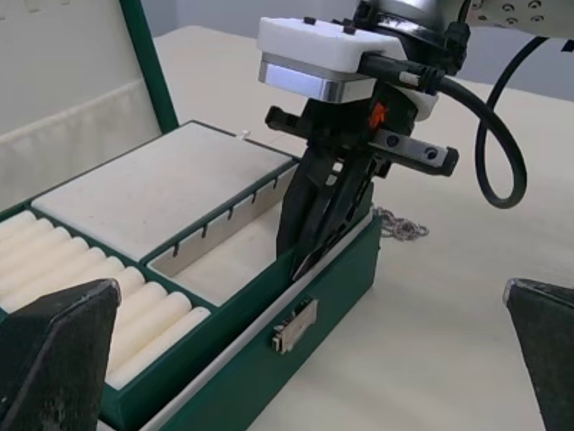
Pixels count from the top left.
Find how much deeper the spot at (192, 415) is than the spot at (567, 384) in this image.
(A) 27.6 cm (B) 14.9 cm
B
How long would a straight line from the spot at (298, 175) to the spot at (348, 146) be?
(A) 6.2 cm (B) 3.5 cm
B
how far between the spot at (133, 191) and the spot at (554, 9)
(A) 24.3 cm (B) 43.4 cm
A
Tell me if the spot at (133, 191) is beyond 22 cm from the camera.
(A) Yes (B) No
A
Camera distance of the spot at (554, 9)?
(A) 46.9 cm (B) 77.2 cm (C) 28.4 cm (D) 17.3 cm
C
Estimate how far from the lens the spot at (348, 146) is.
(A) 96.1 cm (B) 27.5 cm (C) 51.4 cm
B
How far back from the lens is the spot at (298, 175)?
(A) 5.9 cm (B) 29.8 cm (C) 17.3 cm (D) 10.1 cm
B
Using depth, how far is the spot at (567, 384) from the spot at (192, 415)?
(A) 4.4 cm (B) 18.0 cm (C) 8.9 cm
B
